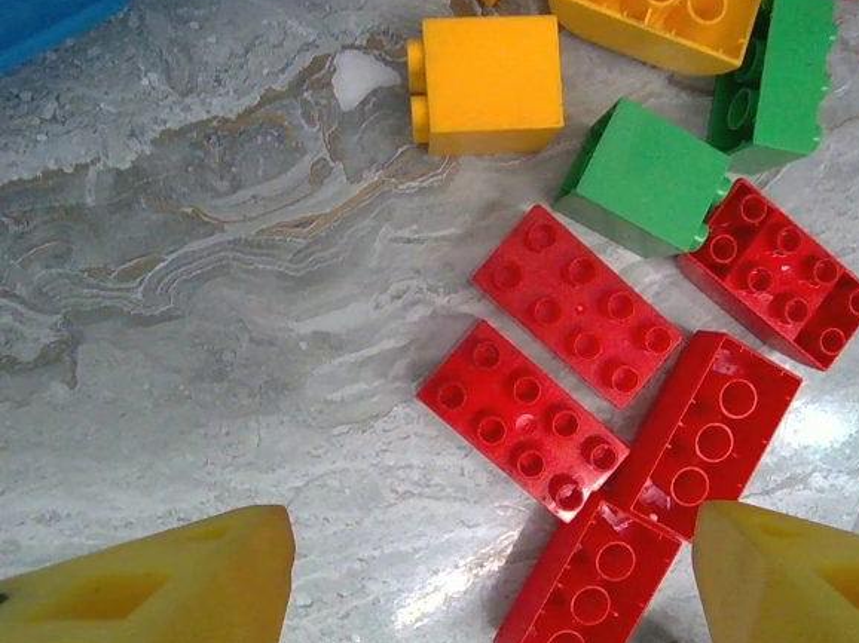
Name the horizontal side of the green brick @ (764, 119), as seen in the picture, where the gripper is.
=> left
So the gripper's too close to the green brick @ (764, 119) — which way should it move in the image, up or down?
=> down
